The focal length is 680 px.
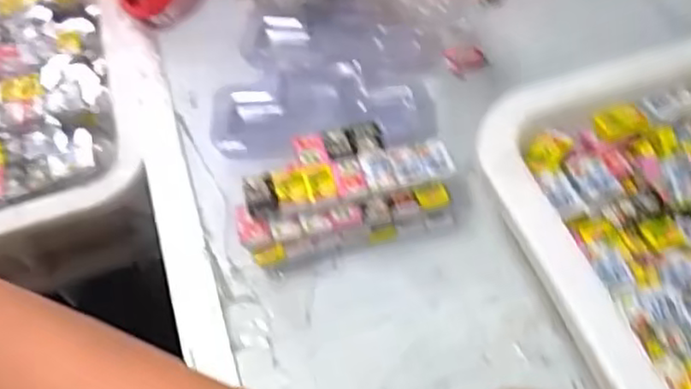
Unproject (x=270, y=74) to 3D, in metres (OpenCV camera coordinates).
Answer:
(-0.052, -0.084, 0.470)

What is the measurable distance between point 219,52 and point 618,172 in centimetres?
29.3

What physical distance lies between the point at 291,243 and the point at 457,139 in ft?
0.444

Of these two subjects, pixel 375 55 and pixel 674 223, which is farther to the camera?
pixel 375 55

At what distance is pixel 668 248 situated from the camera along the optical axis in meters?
0.322

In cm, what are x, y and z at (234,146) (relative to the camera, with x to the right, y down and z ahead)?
(-7.2, -3.1, 43.6)

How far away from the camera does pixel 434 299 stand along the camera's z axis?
1.216 feet

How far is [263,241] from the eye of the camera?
0.369 meters

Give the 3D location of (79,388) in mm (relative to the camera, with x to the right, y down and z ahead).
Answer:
(-107, 78, 272)

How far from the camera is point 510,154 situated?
13.43 inches

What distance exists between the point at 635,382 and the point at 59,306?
9.97 inches

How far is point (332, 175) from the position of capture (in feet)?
1.244

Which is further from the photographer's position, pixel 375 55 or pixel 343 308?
pixel 375 55

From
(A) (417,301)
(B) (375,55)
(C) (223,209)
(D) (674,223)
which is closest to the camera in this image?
(D) (674,223)

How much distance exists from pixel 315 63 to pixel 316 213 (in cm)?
14.4

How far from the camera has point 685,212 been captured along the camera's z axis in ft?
1.120

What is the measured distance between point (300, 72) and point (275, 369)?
0.695 feet

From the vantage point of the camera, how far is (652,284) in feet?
1.005

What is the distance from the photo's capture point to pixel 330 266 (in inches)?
15.31

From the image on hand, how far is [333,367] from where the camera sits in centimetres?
35.3

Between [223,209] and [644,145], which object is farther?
[223,209]

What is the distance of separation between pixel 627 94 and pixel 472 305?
14.3 centimetres

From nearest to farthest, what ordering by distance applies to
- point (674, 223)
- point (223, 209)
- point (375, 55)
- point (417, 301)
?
point (674, 223)
point (417, 301)
point (223, 209)
point (375, 55)
